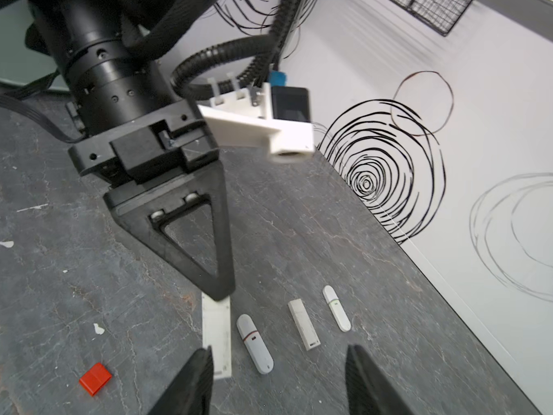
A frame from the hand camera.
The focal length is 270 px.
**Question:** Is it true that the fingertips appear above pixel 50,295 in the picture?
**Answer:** No.

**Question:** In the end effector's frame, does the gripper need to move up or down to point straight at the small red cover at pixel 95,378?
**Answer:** In gripper coordinates, the vertical direction toward the small red cover at pixel 95,378 is down.

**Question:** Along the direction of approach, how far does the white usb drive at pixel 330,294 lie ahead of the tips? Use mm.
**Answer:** Looks like 229 millimeters.

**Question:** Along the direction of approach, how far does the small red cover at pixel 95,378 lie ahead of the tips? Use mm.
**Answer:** Looks like 74 millimeters.

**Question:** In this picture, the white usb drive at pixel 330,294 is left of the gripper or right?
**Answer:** I'd say right.

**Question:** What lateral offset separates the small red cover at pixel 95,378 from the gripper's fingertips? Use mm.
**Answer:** From here, 148 millimeters left.

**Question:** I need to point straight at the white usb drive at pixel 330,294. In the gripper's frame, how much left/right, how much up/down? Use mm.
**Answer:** The gripper should go 68 millimeters right and 192 millimeters down.

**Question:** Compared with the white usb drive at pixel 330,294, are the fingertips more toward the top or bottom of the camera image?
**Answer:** The fingertips are nearer the bottom of the camera image than the white usb drive at pixel 330,294.

